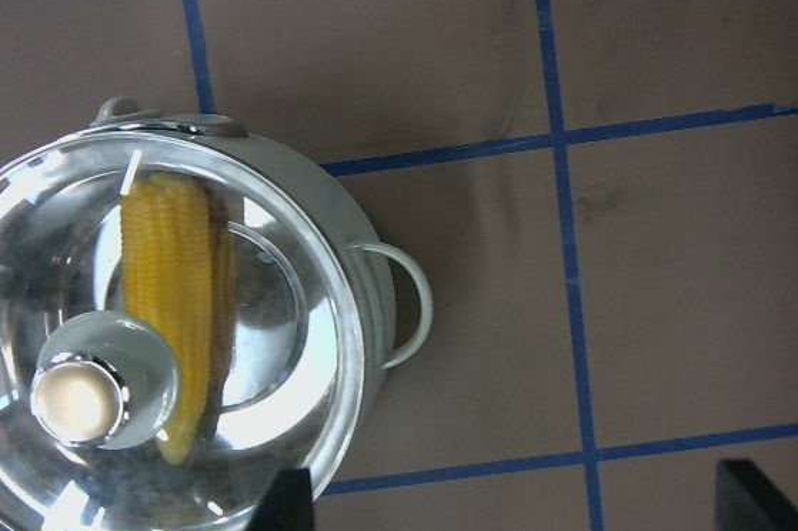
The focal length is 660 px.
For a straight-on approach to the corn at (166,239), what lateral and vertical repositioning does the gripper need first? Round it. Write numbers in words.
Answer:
left eighteen centimetres, then up three centimetres
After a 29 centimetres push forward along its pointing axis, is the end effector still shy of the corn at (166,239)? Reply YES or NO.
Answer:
NO
